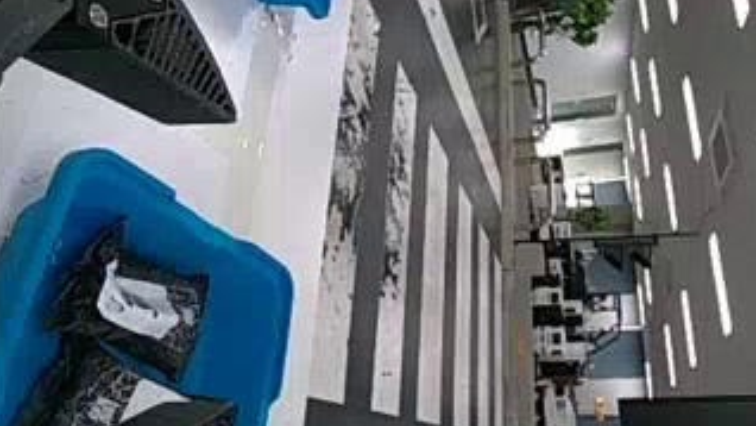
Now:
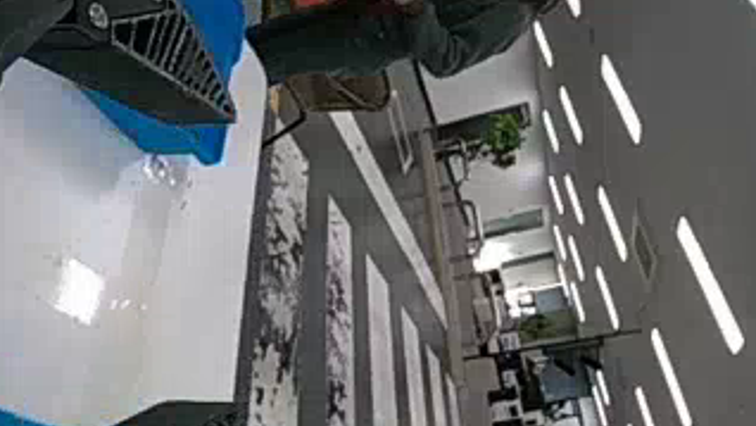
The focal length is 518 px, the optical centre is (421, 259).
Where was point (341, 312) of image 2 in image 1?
[401, 181]
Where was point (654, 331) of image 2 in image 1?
[713, 236]
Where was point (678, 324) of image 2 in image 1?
[741, 232]
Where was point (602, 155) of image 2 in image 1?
[697, 40]
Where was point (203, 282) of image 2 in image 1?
[304, 130]
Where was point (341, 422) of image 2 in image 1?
[393, 285]
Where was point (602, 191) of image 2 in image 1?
[687, 82]
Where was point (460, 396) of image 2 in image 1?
[505, 277]
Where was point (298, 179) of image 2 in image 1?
[369, 40]
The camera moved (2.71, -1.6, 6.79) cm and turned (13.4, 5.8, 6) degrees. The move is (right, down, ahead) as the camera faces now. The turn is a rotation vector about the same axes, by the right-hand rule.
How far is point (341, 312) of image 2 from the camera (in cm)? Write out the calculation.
Match in image 1: (401, 181)
Lens distortion: small
Without the rotation = (401, 181) rotated by (-13.4, -5.8, -6) degrees = (347, 308)
Shift in x = 347 − 341 = 6 px, too small to triangulate
Depth ≈ 326.2 cm
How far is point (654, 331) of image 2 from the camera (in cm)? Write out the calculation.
Match in image 1: (713, 236)
Lens distortion: small
Without the rotation = (713, 236) rotated by (-13.4, -5.8, -6) degrees = (652, 329)
Shift in x = 652 − 654 = -2 px, too small to triangulate
Depth ≈ 666.0 cm
